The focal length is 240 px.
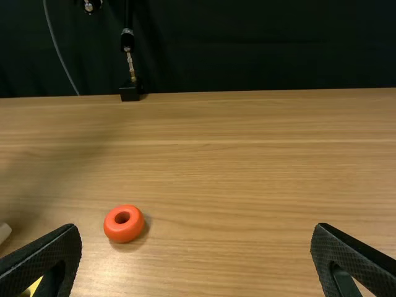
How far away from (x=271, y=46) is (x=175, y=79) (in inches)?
11.21

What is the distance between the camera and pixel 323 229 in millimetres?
85

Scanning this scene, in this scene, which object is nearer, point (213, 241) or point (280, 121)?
point (213, 241)

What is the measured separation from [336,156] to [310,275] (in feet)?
0.682

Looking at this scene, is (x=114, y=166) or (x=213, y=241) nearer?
(x=213, y=241)

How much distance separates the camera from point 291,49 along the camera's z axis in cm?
63.6

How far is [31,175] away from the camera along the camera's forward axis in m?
0.374

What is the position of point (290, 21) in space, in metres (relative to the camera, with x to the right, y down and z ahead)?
(0.244, -0.323, 0.602)

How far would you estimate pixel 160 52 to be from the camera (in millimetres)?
686

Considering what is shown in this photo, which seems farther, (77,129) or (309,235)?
(77,129)

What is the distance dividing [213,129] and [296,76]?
0.373m

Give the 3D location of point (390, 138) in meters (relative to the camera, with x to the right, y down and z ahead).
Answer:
(0.327, -0.019, 0.395)

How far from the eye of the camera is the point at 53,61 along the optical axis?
716 millimetres

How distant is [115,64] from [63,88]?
0.202 m

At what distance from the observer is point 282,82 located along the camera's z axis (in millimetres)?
685

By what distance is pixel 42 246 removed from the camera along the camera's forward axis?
0.242 ft

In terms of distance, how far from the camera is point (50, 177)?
36.7 centimetres
